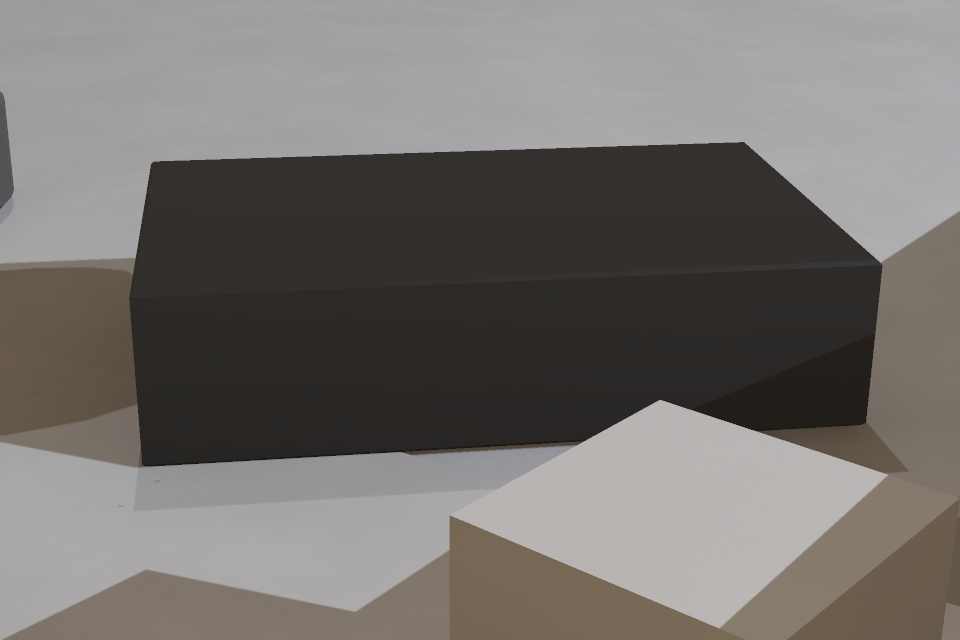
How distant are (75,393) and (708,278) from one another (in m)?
0.135

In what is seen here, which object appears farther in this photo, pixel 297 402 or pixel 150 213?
pixel 150 213

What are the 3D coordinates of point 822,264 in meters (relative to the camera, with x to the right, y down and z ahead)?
(0.067, -0.011, 0.312)

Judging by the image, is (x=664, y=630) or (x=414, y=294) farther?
(x=414, y=294)

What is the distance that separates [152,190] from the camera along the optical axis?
1.159 ft

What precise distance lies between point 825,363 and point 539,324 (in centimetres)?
5.9

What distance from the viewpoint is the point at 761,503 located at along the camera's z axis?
7.83 inches

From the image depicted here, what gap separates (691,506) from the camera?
0.650ft

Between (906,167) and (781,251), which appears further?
(906,167)

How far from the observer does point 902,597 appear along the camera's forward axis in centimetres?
19.4

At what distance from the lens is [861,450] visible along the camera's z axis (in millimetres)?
319

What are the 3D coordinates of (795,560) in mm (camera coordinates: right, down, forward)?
(37, 28, 186)

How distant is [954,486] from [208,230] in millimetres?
156

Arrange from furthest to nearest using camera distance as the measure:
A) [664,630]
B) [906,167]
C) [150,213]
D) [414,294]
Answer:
1. [906,167]
2. [150,213]
3. [414,294]
4. [664,630]

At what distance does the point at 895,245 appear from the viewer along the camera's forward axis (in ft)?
1.434

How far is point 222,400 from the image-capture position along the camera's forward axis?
0.995 feet

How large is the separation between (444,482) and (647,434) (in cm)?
9.1

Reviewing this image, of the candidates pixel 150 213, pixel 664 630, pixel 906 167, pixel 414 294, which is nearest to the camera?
pixel 664 630

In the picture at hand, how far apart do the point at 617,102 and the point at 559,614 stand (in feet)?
1.367

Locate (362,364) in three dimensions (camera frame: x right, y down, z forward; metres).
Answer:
(-0.022, 0.008, 0.305)

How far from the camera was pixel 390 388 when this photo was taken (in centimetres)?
30.8

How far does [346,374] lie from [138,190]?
198mm

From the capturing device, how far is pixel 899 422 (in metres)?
0.331
